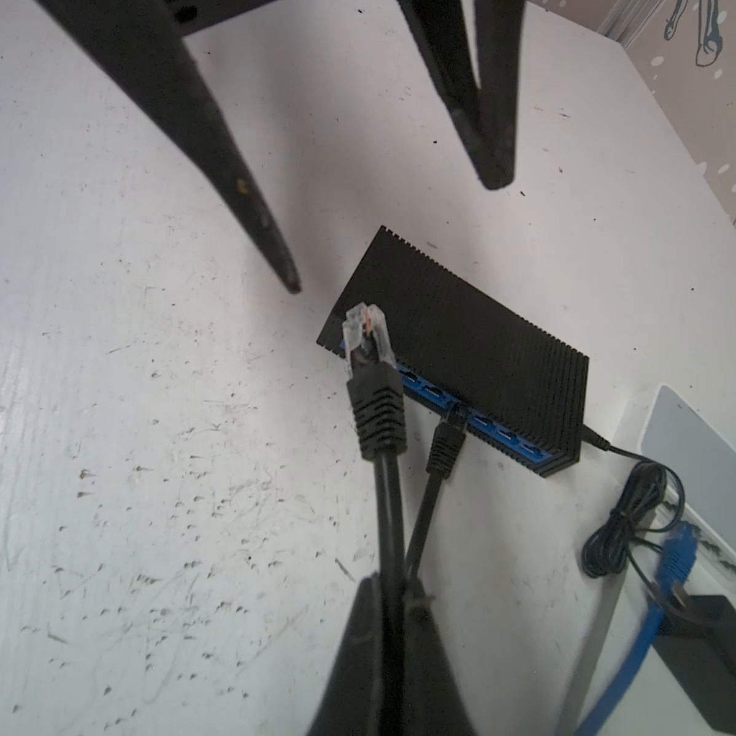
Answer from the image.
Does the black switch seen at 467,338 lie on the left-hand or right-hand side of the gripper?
right

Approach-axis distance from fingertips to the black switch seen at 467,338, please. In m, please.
0.134

